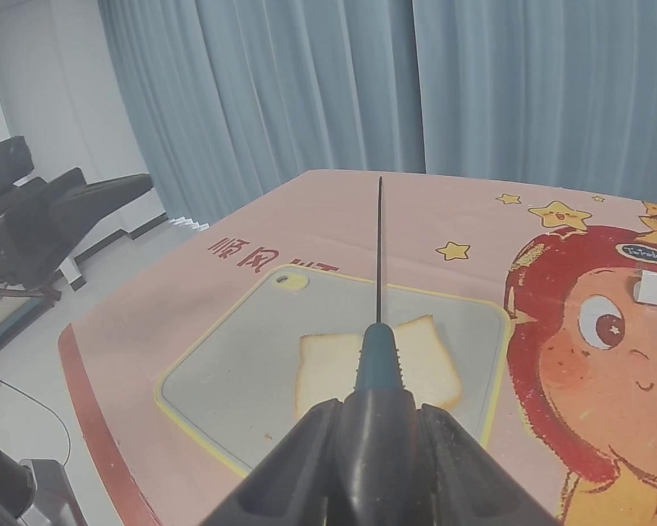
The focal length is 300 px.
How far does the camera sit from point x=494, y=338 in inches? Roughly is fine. 8 inches
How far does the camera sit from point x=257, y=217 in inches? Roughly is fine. 20 inches
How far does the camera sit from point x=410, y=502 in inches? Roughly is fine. 2 inches
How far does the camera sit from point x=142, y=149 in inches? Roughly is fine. 100 inches
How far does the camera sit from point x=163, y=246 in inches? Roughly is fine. 98 inches
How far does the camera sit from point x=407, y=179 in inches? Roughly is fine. 20 inches
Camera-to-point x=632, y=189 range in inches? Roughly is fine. 22 inches
